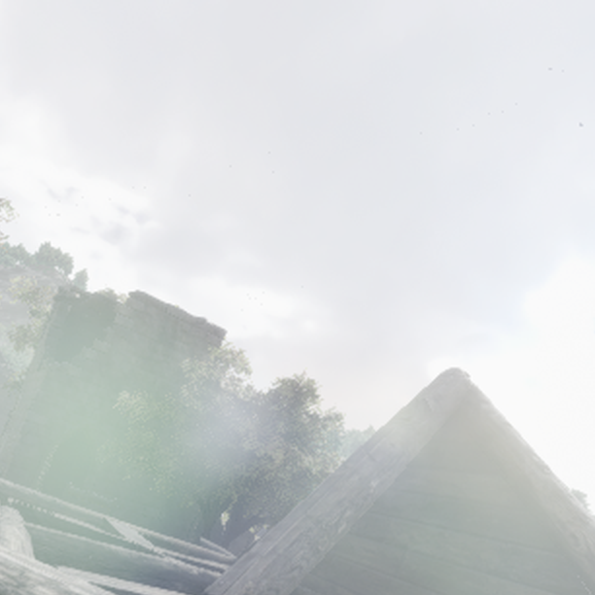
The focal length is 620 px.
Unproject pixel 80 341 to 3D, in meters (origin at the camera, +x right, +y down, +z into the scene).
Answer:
(-9.93, 2.32, 29.11)

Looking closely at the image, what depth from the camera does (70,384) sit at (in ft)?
76.3

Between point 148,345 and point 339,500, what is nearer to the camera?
point 339,500

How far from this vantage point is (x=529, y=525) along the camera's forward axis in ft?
19.1

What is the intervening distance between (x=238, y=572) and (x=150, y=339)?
2168cm

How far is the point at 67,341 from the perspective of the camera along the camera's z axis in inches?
1135

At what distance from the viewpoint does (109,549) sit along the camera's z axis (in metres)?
5.40

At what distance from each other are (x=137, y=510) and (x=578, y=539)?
2136cm

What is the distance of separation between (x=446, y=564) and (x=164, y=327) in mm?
20295

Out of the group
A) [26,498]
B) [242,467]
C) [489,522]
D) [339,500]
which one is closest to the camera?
[339,500]

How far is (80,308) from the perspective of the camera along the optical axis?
26.7 m

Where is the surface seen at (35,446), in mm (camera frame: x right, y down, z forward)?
(-9429, 5565, 22226)

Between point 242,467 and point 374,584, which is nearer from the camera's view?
point 374,584

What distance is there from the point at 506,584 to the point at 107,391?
67.1ft

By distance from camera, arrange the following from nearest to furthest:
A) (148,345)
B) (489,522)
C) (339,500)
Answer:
1. (339,500)
2. (489,522)
3. (148,345)

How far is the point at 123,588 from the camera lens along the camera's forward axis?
152 inches

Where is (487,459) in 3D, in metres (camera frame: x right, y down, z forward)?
(2.18, 1.89, 6.81)

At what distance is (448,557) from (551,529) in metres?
1.48

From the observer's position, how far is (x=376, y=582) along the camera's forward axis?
7.33 metres

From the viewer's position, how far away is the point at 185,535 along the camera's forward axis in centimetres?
2541

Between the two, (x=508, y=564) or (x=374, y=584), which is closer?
(x=508, y=564)

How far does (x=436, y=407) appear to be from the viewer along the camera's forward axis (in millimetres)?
6737

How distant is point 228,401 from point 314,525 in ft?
43.3
